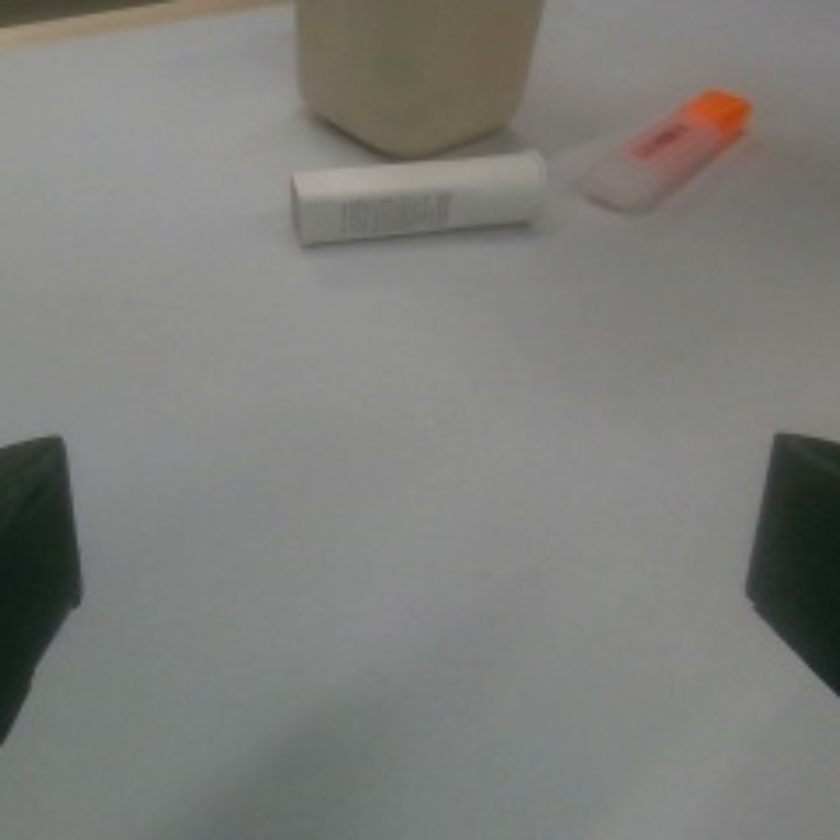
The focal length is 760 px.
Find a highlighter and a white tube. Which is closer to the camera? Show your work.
Highlighter: pixel (642, 173), depth ≈ 29.2 cm
White tube: pixel (397, 201), depth ≈ 25.8 cm
Depths: 25.8 < 29.2
Closer: white tube
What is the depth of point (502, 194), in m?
0.264
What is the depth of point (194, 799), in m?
0.136
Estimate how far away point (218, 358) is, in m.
0.221
